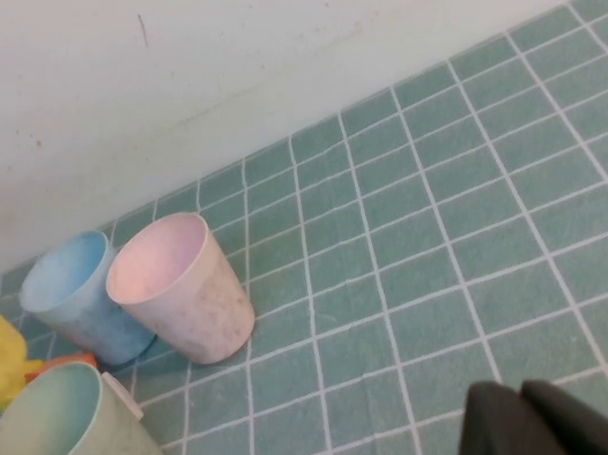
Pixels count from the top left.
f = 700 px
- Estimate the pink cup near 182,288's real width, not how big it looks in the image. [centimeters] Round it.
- 7 centimeters
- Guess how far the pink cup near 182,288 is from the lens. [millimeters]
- 408 millimeters
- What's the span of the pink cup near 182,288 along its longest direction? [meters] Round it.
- 0.10 meters
